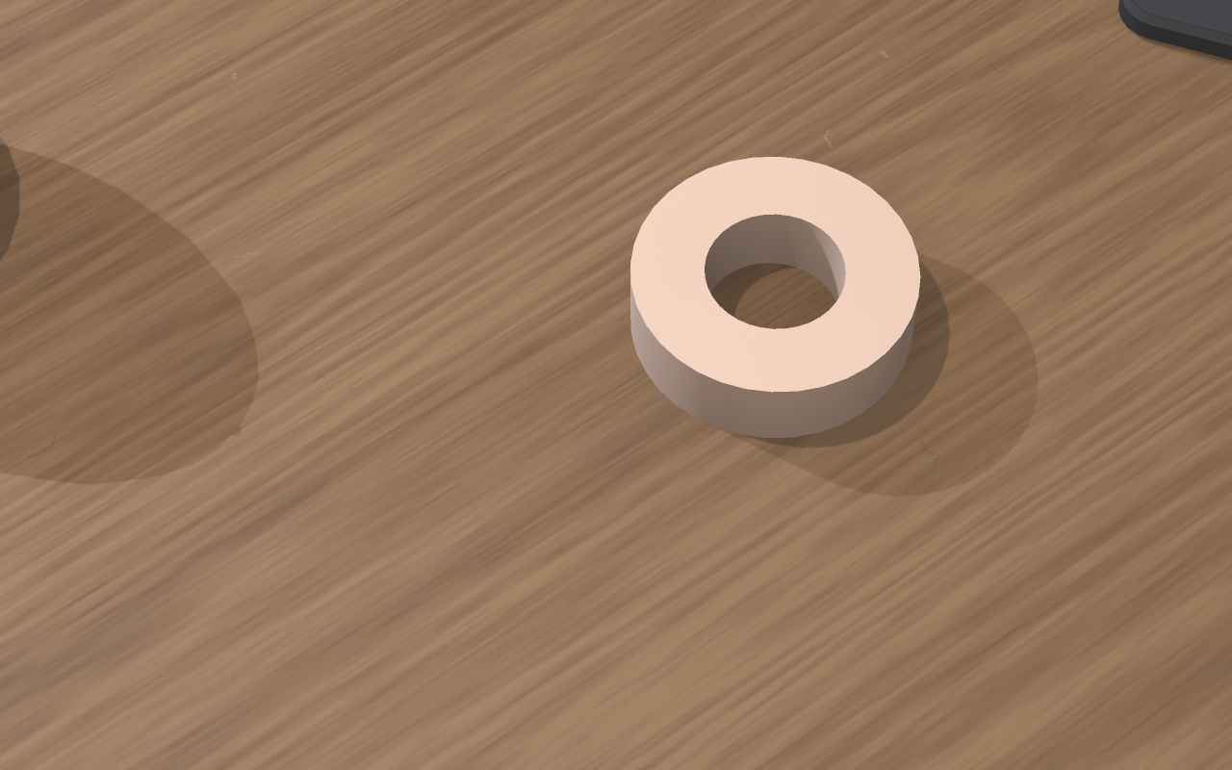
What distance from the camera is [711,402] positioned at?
590mm

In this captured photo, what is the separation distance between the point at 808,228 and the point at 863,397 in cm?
4.3

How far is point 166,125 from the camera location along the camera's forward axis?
0.647 meters

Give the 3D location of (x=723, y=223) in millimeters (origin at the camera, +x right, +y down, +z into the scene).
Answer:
(25, -37, 605)

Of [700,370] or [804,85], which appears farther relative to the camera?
[804,85]

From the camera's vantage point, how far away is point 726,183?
612 mm

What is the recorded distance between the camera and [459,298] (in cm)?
61.8

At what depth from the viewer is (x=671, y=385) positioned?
0.596 metres

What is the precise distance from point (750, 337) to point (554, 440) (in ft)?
0.164

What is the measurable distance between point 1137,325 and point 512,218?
0.488 ft

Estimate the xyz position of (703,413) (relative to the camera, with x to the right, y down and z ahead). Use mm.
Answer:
(20, 6, 596)

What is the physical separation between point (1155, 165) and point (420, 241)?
0.178m

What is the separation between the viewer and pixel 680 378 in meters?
0.591

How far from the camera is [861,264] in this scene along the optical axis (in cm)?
59.9

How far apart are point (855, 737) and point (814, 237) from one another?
121mm

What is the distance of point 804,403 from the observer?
58.5 cm

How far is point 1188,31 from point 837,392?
0.473 feet

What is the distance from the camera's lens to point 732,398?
58.6cm

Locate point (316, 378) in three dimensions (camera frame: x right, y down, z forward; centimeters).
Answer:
(-6.9, -0.1, 60.6)

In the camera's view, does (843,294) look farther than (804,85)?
No
